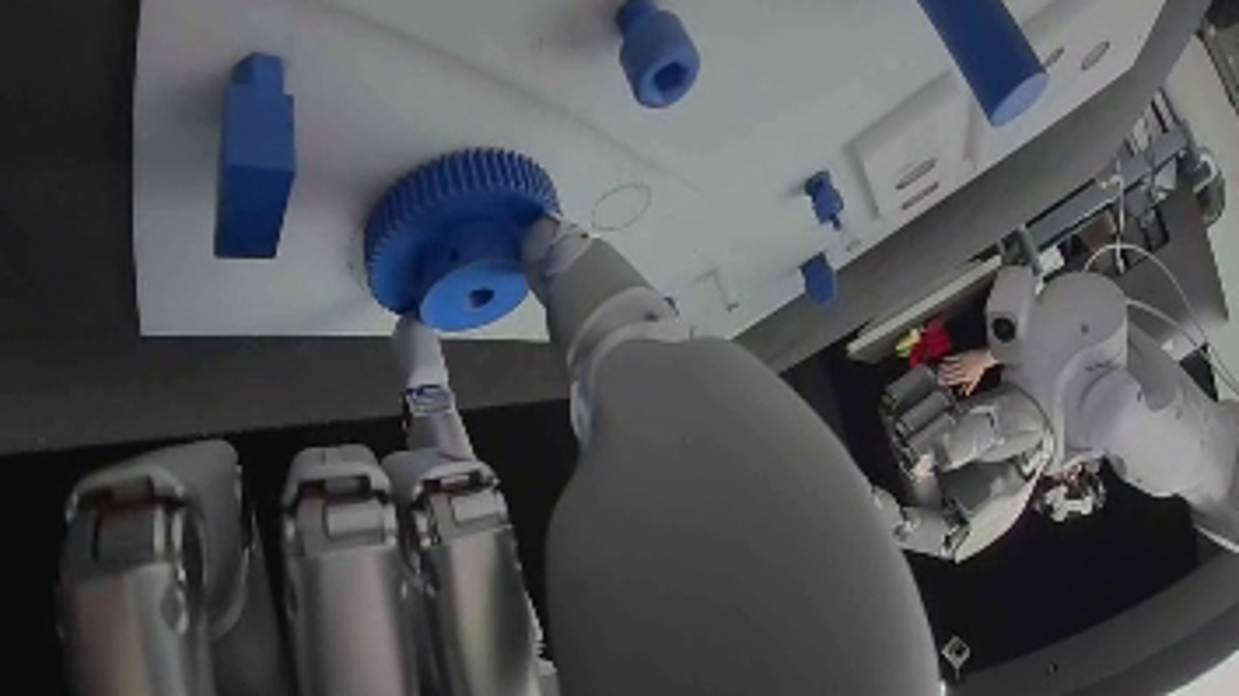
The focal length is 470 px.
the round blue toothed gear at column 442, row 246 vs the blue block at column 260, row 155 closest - The blue block.
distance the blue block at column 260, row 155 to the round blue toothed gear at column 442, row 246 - 61 mm.
